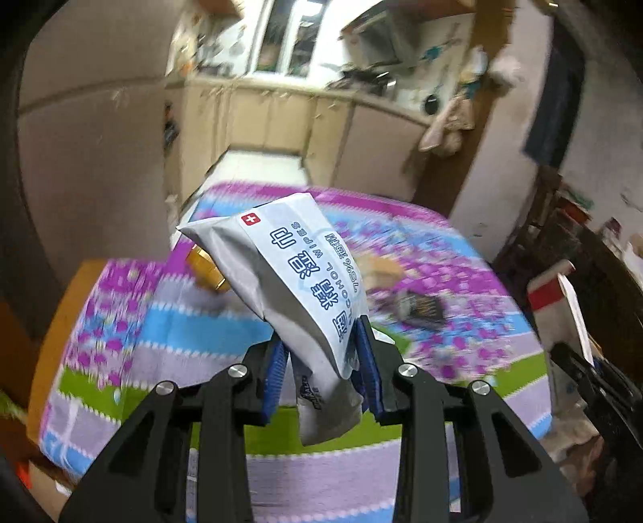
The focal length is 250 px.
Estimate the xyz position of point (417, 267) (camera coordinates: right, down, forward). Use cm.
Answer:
(15.3, 0.2, 38.2)

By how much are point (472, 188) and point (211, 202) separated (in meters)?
1.204

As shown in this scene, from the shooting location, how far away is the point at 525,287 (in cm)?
136.3

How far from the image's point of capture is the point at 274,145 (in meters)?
2.449

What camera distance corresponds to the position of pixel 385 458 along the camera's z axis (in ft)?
0.514

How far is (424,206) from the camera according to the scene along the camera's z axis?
1.304 m

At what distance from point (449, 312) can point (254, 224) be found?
31.2cm

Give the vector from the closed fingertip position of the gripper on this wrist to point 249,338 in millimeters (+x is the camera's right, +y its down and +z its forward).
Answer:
(-72, 35, 92)

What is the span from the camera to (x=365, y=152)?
1.170 m

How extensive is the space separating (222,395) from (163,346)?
0.180 m

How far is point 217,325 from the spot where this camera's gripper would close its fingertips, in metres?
0.143

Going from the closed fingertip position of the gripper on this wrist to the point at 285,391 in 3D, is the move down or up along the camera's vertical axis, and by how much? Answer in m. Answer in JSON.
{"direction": "down", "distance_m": 0.074}

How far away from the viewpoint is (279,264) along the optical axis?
93 millimetres

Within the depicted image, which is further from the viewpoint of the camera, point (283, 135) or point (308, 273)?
point (283, 135)

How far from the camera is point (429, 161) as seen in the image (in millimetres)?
1218

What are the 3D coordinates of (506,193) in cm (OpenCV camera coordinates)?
(108.1, -43.1, 111.9)

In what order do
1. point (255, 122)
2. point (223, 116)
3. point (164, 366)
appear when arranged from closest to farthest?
point (164, 366), point (223, 116), point (255, 122)

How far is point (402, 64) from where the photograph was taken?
1.313 m

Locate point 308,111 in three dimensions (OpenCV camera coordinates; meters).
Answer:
(-0.162, -1.635, 2.235)

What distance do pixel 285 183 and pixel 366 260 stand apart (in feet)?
5.753

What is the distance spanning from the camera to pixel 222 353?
0.665 feet

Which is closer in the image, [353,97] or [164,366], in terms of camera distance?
[164,366]

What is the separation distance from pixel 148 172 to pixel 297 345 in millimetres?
807

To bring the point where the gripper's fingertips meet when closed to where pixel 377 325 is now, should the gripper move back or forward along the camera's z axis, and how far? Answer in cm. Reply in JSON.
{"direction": "forward", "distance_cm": 14.1}

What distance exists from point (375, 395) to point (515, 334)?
396 mm

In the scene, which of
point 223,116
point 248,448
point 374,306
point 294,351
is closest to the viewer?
point 294,351

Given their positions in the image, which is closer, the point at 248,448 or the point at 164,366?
the point at 248,448
